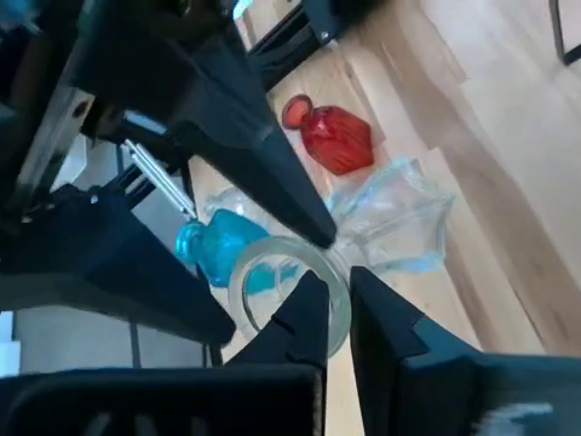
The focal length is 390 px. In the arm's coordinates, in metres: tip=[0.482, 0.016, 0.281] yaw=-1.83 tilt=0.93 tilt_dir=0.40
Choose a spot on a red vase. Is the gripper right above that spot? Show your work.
Red vase: pixel (335, 132)
Spot straight below the gripper: (534, 330)
Offset right in the picture ≈ -0.135 m
Offset up in the picture ≈ 0.198 m
Picture right, in the arm's axes = (cos(yaw), sin(yaw)) = (cos(-1.83), sin(-1.83)) = (-0.256, -0.967)
Picture up, in the arm's axes = (-sin(yaw), cos(yaw)) = (0.967, -0.256)
Move = offset right × picture right + offset up × picture up = -0.135 × (-0.256, -0.967) + 0.198 × (0.967, -0.256) = (0.226, 0.080) m
Target = tip + move = (0.482, 0.016) + (0.226, 0.080) = (0.708, 0.096) m
Distance to move = √(0.226² + 0.080²) = 0.240 m
Lined up (within 0.02 m)? 0.240 ≥ 0.02, so no
